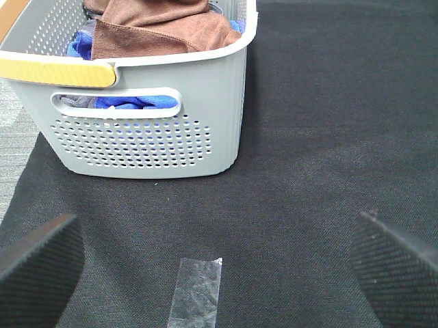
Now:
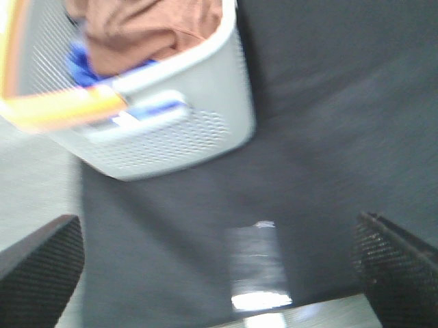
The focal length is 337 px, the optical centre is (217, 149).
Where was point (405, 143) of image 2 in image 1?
[383, 215]
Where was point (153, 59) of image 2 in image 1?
hidden
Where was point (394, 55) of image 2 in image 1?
[385, 133]
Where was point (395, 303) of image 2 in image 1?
on the gripper
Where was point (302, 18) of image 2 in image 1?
[306, 78]
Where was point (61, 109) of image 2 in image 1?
[47, 64]
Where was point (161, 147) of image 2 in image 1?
[136, 148]
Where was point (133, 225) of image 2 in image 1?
hidden
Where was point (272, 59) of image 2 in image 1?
[269, 104]
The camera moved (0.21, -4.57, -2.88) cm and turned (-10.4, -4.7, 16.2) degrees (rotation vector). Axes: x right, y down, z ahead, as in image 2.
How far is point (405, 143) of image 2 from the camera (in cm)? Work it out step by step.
Same point in image 1: (383, 215)
Lens distortion: small
Corrected for the turn = (383, 215) rotated by (10.4, 4.7, -16.2) degrees = (421, 101)
Parallax in y = 101 − 143 = -42 px
Pixels from centre = 101 − 149 = -48 px
Depth = (focal length × move down − pixels from centre × move ahead) / parallax = (337 × (-4.57) − (-48) × (-2.88)) / (-42) = (-1540.09 − 138.24) / (-42) = -1678.33 / (-42) = 40.0 cm
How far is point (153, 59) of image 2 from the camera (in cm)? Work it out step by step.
Same point in image 1: hidden, so can't triangulate
Depth by eye ≈ 47.4 cm
